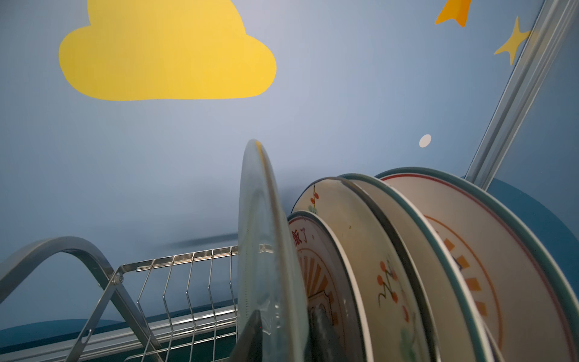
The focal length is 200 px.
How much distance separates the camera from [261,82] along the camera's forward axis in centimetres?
27.7

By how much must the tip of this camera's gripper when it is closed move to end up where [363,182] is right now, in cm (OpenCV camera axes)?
(4.8, -5.8, 3.0)

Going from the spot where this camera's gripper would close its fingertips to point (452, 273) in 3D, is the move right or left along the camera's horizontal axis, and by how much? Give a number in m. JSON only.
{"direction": "right", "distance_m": 0.062}

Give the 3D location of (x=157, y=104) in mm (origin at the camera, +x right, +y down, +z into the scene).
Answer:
(-167, -112, 263)

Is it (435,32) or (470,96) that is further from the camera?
(470,96)

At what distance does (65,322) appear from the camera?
38.4 centimetres

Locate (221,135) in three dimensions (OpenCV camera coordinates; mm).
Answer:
(-95, -84, 299)

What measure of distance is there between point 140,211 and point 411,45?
477 millimetres

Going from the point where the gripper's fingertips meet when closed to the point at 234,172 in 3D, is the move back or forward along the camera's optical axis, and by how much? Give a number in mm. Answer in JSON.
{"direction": "forward", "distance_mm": 235}

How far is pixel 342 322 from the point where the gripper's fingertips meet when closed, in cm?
2.8

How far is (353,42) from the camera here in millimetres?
277

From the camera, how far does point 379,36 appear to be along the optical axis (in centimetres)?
28.1

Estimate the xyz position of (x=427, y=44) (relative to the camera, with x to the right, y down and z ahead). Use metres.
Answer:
(0.211, -0.212, 0.301)

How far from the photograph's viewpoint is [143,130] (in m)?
0.273

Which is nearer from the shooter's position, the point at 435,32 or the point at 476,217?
the point at 476,217

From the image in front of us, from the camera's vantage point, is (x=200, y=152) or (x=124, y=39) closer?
(x=124, y=39)

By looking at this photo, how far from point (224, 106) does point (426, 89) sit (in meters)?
0.331

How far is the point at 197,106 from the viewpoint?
0.274 metres

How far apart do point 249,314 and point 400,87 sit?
14.64 inches

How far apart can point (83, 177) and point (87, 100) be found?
0.338 ft

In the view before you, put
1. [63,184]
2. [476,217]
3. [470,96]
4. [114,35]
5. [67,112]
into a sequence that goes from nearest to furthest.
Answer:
[476,217] → [114,35] → [67,112] → [63,184] → [470,96]

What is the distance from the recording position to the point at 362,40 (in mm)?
279

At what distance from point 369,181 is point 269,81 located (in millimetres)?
223

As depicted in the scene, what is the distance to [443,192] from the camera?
126 millimetres

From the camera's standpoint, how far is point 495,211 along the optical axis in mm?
105

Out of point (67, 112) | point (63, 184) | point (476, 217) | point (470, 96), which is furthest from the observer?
point (470, 96)

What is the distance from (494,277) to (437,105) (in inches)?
13.98
